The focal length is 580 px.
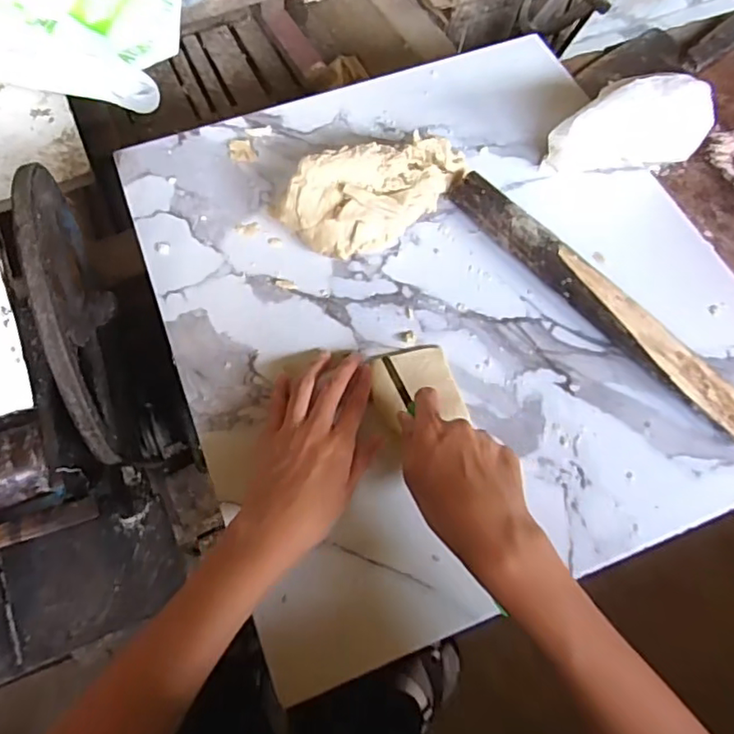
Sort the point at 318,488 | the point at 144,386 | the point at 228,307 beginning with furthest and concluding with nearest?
the point at 144,386, the point at 228,307, the point at 318,488

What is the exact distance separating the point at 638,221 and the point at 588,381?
0.18 meters

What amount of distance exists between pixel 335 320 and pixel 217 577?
229mm

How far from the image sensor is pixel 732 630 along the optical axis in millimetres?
1372

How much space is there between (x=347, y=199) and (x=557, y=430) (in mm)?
252

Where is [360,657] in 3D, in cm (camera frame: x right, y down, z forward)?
(-1.0, 19.3, 42.9)

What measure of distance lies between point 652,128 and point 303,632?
0.52 metres

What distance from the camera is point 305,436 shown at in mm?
423

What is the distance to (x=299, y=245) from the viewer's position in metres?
0.52

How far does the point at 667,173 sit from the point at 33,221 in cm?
59.9

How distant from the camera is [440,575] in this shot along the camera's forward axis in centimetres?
45.1

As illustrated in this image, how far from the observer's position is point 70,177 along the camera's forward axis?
0.75 m

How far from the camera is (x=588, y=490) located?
48.8cm

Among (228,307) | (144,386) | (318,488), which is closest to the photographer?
(318,488)

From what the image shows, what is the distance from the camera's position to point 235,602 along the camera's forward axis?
36.8cm

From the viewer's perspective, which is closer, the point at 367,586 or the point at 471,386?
the point at 367,586

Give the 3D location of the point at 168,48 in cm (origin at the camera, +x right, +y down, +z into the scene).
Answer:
(-31.1, -50.0, 81.0)

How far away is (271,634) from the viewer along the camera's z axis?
423mm

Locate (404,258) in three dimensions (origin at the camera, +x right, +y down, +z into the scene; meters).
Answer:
(0.032, -0.102, 0.533)

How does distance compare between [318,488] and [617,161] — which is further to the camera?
[617,161]

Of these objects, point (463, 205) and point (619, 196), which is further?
point (619, 196)

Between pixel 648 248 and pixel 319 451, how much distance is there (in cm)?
37.4

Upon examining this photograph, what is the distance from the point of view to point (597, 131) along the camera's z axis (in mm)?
537
